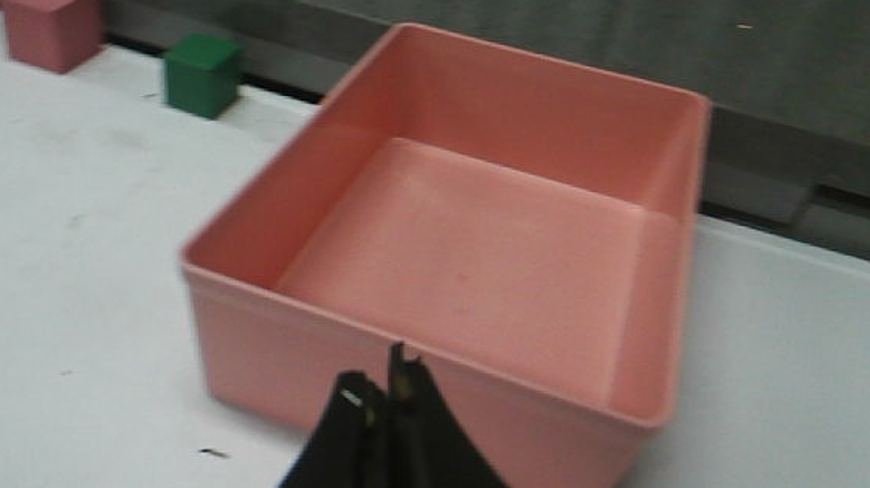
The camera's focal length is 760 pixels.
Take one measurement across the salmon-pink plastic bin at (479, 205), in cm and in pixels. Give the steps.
Actual size: about 23.6 cm
Edge pixels: (224, 210), (681, 323)
Apparent size = sqrt((681 - 224)^2 + (323 - 210)^2) = 471 px
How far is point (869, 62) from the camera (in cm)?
63.8
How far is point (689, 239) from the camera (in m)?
0.413
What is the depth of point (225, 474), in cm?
39.6
